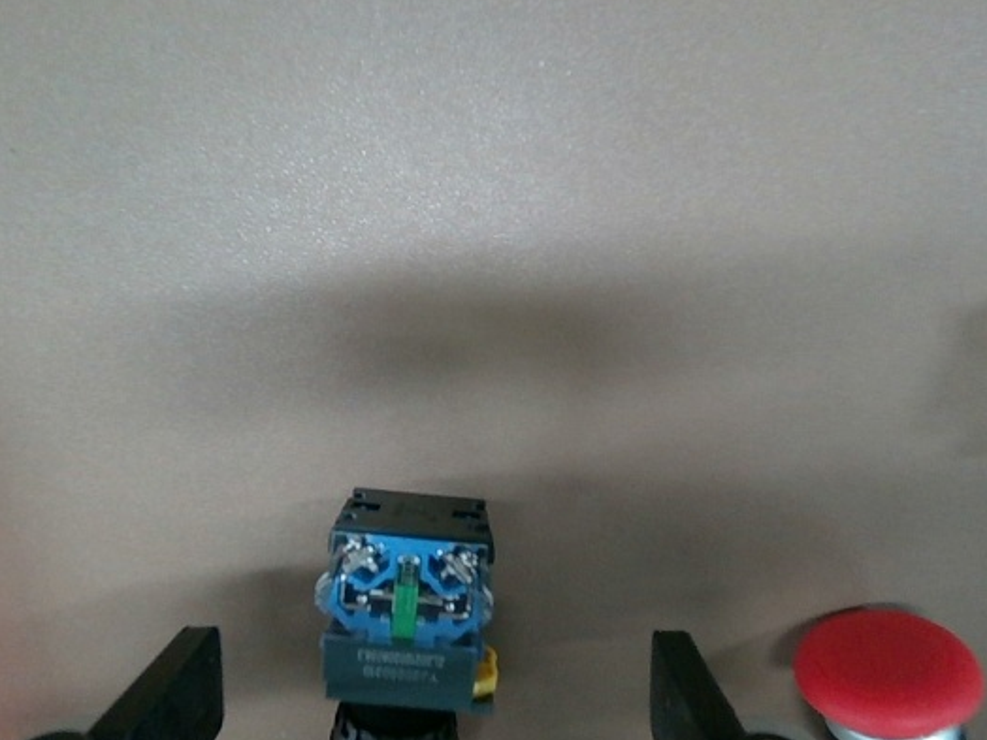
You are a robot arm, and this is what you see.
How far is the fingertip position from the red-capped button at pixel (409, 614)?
1.7 cm
